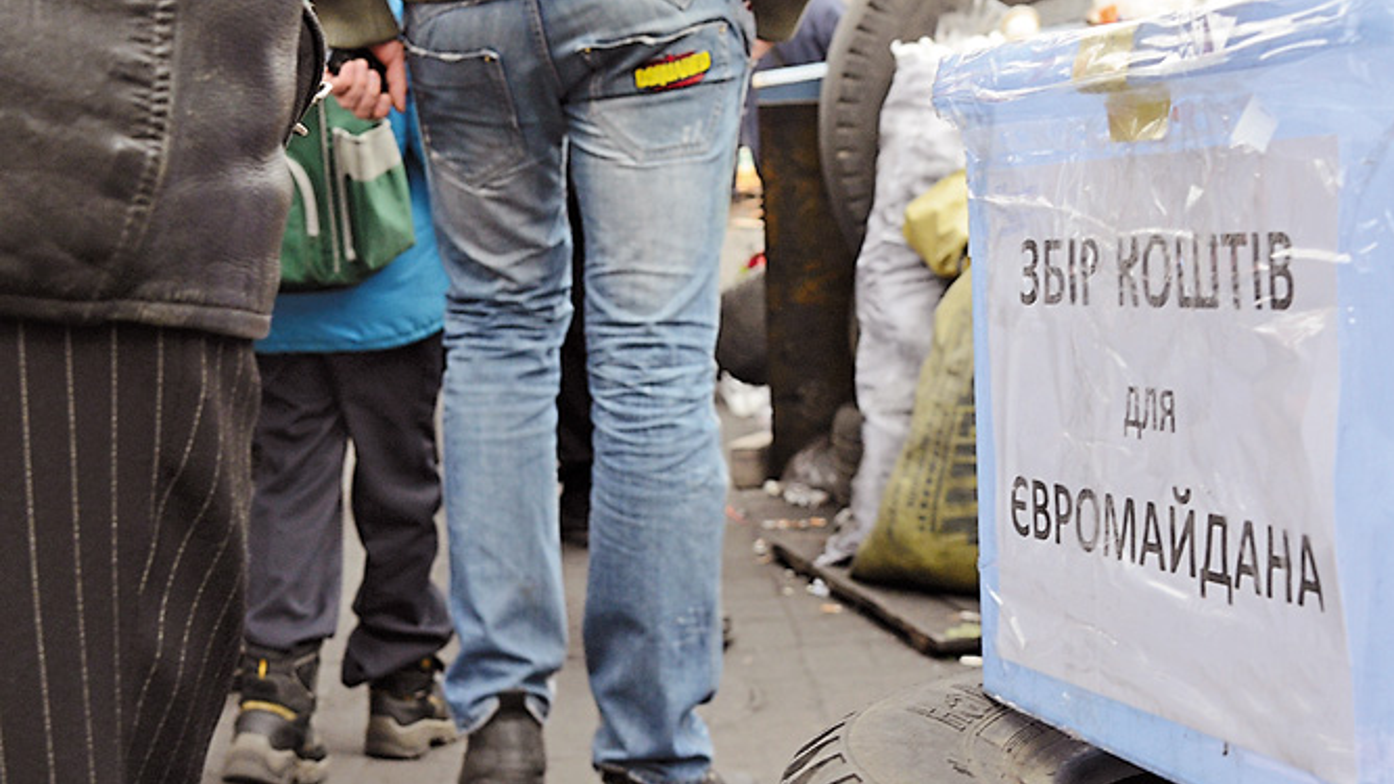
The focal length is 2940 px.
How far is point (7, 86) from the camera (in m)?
1.82
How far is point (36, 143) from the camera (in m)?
1.82
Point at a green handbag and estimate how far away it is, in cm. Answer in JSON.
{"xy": [343, 201], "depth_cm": 352.0}
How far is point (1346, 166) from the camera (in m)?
1.91
